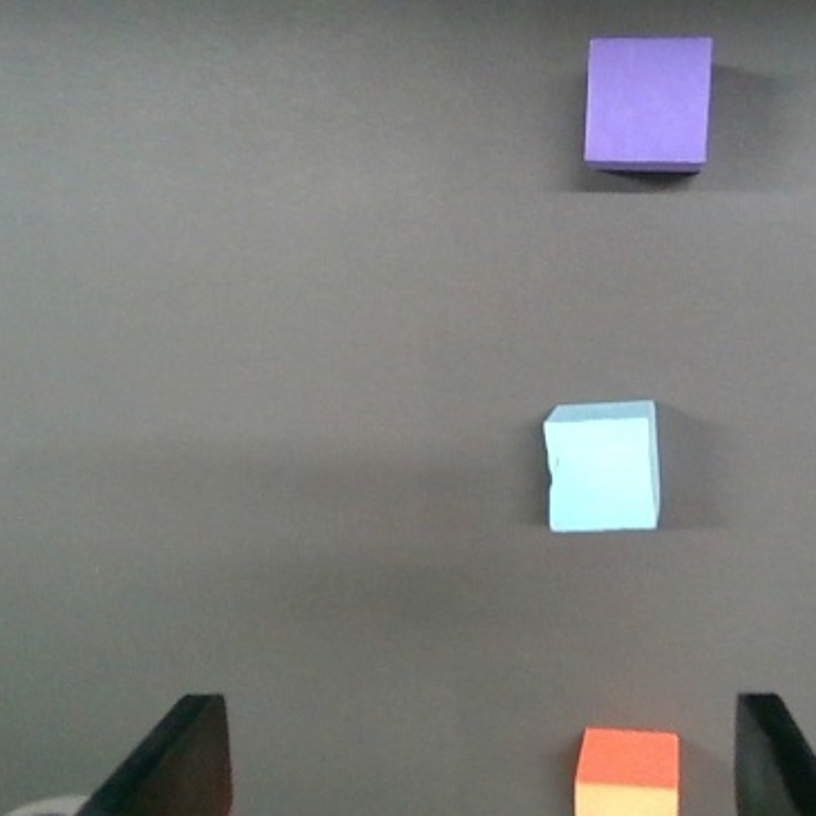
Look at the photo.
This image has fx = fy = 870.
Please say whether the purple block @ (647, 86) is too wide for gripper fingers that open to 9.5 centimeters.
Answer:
No.
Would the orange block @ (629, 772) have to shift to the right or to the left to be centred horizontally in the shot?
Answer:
Left.
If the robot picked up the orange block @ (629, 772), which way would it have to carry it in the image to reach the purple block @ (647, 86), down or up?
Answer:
Up.
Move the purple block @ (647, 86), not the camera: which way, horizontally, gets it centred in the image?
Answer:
Left.
